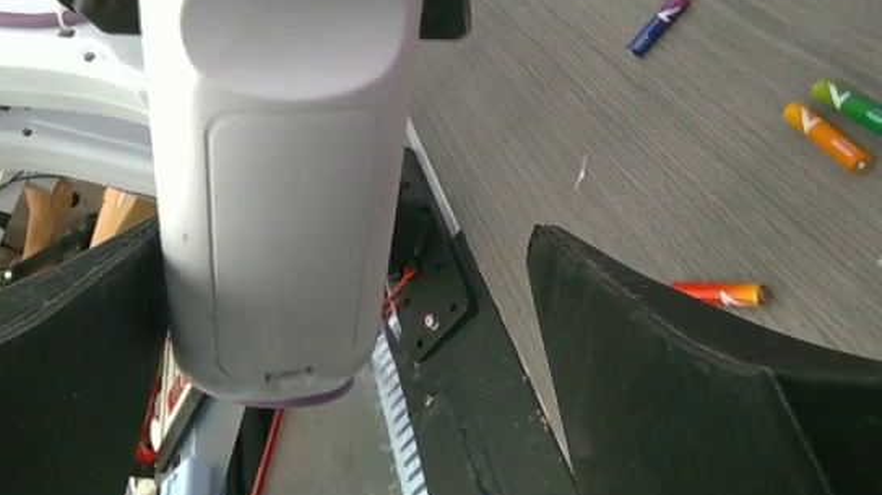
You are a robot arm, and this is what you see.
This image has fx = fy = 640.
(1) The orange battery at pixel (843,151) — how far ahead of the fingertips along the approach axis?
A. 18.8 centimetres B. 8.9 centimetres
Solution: B
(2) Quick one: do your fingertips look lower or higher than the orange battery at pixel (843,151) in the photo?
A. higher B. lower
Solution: B
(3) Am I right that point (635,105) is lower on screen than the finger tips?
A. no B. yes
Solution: A
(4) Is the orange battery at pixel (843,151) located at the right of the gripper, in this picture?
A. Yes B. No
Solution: A
